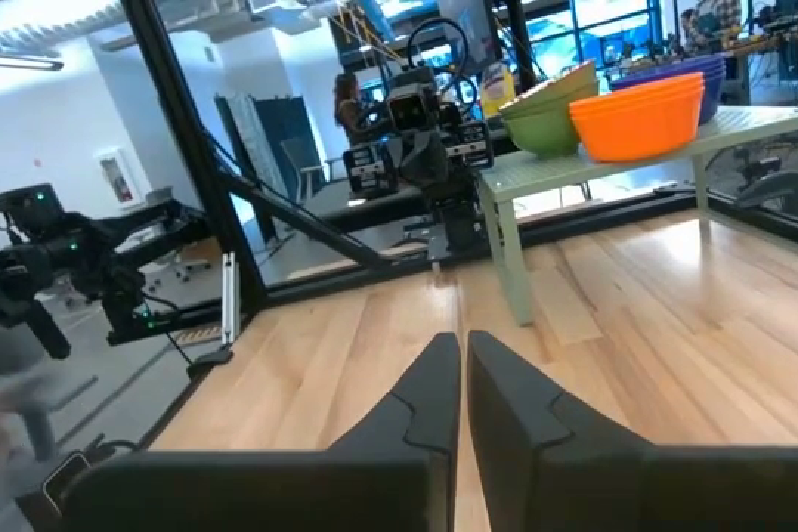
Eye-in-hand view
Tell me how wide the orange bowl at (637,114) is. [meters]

0.070 meters

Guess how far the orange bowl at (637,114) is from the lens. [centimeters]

43.6 centimeters

